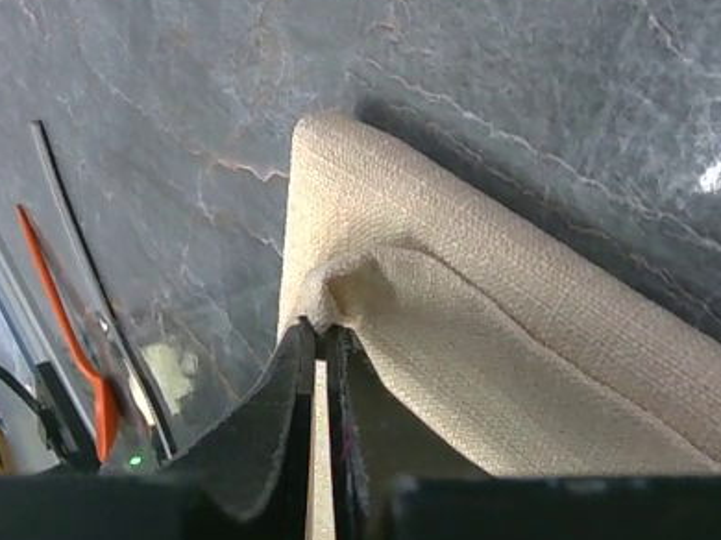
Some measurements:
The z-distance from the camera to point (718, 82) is 10.2 cm.
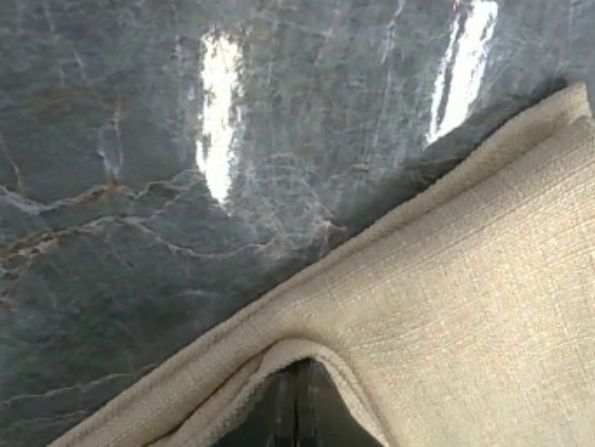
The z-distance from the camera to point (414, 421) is 16.3 cm.
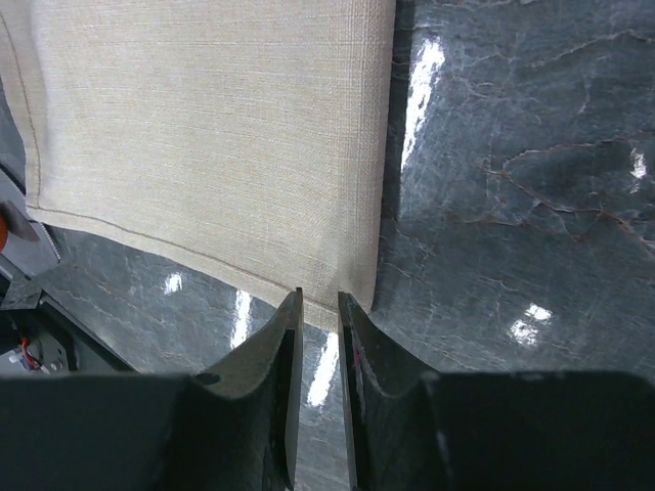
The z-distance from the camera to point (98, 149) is 22.8 cm.
